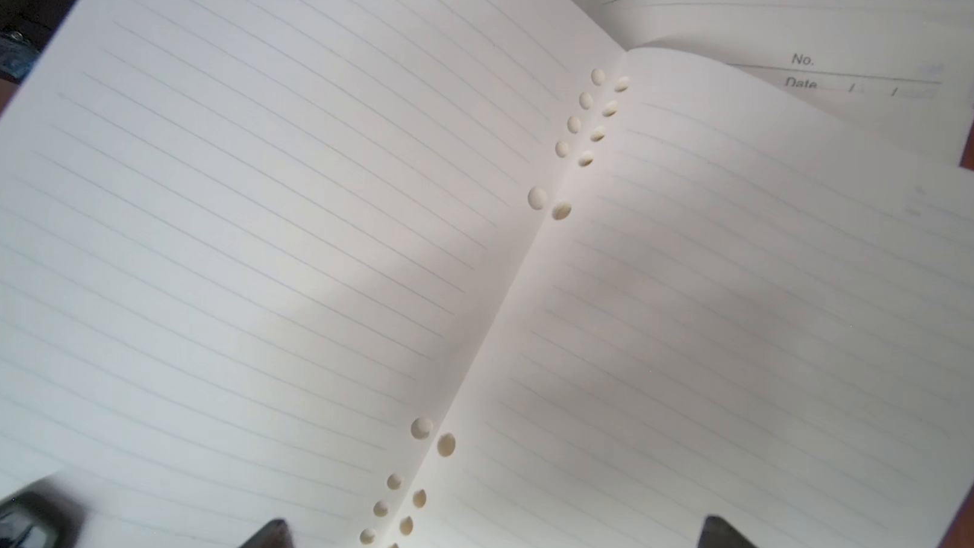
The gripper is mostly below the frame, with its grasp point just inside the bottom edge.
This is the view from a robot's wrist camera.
For the arm to point straight at the lined page near column 788, row 310, its up/down shift in the gripper's own frame is 2.6 centimetres up.
The TCP must translate sideways to align with the notebook near column 454, row 284, by 1.9 centimetres left.
The vertical component of the notebook near column 454, row 284's offset from the gripper axis, in the wrist image, is 2.5 centimetres up.
Relative to the end effector, the lined page near column 788, row 310 falls on the right.
